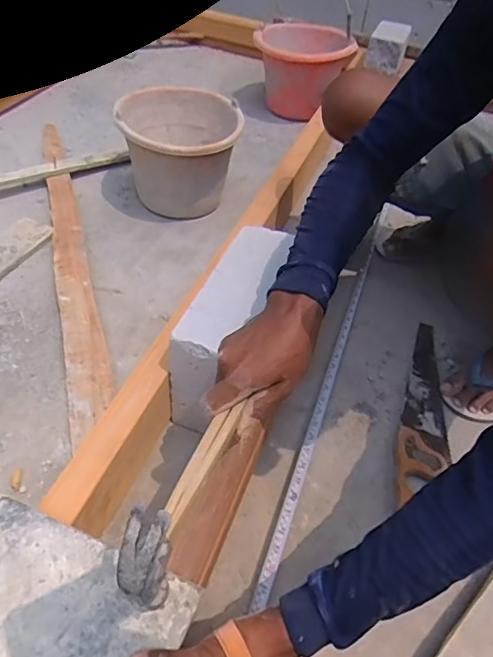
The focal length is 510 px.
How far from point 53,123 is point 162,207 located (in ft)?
1.755

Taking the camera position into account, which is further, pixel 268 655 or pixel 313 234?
pixel 313 234

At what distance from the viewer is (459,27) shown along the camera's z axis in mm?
533

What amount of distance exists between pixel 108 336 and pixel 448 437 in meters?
0.591

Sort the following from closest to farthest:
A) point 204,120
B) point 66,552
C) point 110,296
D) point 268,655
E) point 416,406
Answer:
1. point 268,655
2. point 66,552
3. point 416,406
4. point 110,296
5. point 204,120

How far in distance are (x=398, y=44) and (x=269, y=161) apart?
2.143 ft

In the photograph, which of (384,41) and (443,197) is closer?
(443,197)

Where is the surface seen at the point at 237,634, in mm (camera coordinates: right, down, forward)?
(-7, 267, 446)

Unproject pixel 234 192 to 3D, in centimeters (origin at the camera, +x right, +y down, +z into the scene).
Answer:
(-2.9, -34.1, 127.9)

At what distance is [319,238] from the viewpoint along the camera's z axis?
0.552 m

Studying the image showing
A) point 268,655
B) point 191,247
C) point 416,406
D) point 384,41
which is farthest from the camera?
point 384,41

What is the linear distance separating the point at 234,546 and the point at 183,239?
656 mm

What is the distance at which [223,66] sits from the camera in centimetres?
178.9

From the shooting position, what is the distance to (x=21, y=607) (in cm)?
47.1

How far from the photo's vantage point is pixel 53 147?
50.44 inches

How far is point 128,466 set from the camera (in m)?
0.670

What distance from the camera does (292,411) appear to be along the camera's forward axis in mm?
816

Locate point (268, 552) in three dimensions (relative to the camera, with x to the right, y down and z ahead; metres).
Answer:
(0.028, 0.282, 0.645)

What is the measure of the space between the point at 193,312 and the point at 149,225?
1.636 feet

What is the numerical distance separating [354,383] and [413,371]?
0.384 ft

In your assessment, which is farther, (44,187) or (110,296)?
(44,187)

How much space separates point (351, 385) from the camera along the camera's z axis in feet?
2.817

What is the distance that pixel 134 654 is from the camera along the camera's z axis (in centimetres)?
44.6
